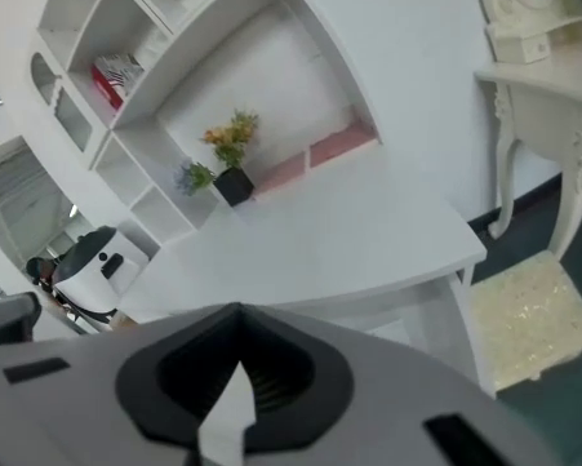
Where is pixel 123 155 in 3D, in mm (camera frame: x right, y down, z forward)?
(-822, -383, 694)

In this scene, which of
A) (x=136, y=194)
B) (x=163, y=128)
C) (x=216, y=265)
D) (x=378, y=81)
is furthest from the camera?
(x=136, y=194)

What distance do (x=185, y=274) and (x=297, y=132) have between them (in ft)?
2.037

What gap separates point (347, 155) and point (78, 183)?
183.3cm

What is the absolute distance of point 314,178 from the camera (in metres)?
0.530

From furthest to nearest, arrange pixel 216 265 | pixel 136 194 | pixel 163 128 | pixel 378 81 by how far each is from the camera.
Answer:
pixel 136 194 → pixel 163 128 → pixel 378 81 → pixel 216 265

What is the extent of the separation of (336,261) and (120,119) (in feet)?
2.554

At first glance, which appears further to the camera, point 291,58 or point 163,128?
point 163,128

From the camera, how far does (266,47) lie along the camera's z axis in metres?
0.478

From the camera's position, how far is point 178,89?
1.840ft

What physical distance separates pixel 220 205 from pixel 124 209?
848 millimetres

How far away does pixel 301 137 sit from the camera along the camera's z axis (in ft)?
2.244

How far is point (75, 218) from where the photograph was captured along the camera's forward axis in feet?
9.317

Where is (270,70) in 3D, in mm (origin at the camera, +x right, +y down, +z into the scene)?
(-43, -545, 530)

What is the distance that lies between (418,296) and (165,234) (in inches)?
39.01

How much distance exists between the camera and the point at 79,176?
864 millimetres

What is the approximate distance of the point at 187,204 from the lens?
0.706 meters

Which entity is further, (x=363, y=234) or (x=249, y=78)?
(x=249, y=78)

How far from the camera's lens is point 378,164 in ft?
1.368

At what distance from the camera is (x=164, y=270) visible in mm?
604

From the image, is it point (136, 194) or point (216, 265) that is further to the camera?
point (136, 194)

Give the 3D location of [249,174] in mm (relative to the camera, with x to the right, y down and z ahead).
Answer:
(-173, -251, 801)

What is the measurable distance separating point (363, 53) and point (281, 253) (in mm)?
649
